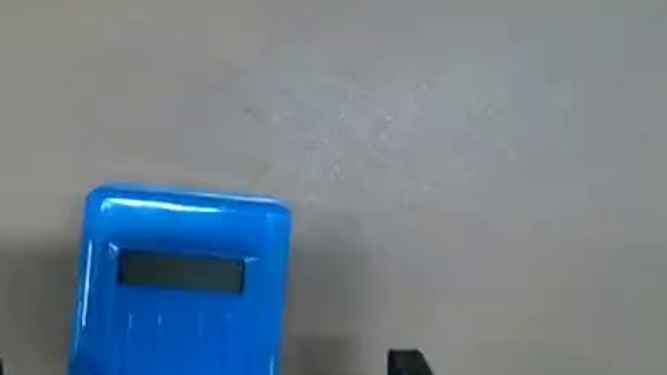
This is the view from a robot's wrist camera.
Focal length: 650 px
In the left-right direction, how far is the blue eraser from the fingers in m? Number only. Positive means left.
0.006

